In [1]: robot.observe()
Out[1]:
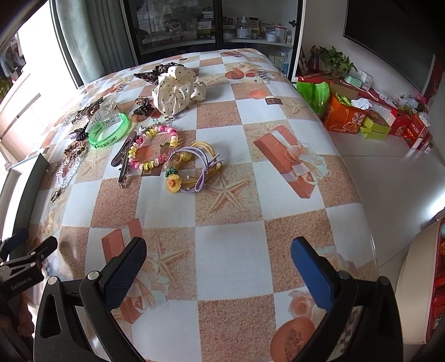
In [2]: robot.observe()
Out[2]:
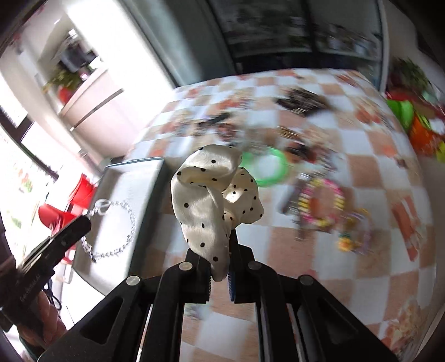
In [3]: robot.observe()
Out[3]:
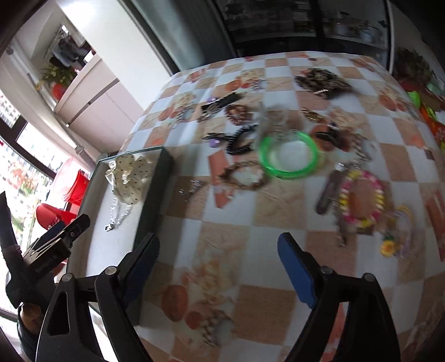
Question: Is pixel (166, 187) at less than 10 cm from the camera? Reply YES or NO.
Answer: NO

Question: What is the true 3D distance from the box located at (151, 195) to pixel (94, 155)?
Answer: About 173.2 cm, straight-line.

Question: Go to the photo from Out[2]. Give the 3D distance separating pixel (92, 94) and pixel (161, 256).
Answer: About 122.2 cm apart.

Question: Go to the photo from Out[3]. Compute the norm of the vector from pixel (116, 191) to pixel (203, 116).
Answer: roughly 20.7 cm

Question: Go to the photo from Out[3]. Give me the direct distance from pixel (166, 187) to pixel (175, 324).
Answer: The distance is about 20.3 cm.

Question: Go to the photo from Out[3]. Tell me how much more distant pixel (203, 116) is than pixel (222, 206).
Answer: Around 9.4 cm deeper.

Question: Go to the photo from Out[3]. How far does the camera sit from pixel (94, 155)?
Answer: I'd estimate 142.3 cm.

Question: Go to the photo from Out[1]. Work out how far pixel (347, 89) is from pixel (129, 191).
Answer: ~146.3 cm

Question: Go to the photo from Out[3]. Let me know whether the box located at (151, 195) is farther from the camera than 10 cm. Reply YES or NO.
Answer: YES

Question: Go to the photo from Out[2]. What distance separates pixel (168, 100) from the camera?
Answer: Maybe 55.5 cm.

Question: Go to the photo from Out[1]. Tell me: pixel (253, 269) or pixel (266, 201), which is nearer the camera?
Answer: That's pixel (253, 269).

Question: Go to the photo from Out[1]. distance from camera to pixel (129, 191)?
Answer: Roughly 17.5 cm from the viewpoint.

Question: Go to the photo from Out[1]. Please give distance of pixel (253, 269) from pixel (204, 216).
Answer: Looks like 6.5 cm.

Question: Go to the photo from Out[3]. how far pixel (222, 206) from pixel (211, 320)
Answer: Just about 14.2 cm.

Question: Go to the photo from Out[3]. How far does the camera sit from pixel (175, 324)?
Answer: Depth: 16.1 cm.

